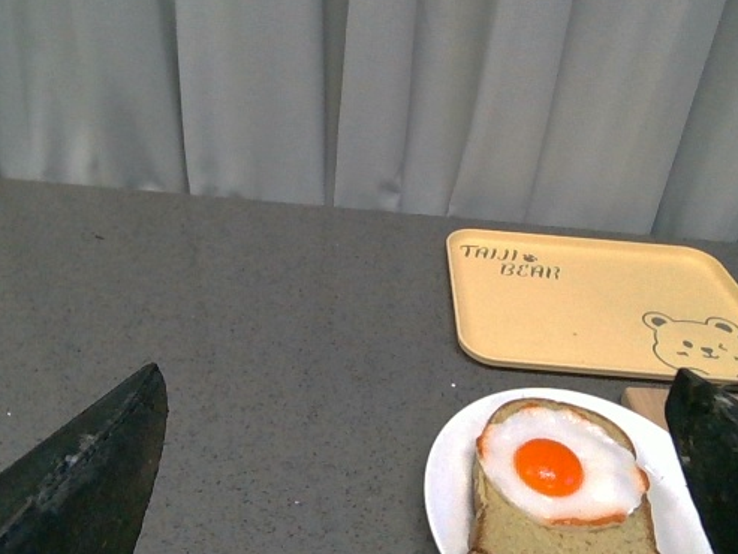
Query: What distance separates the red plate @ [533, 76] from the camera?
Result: I'd need a view that shows the red plate, and this one doesn't.
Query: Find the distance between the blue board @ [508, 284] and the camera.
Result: I'd need a view that shows the blue board, and this one doesn't.
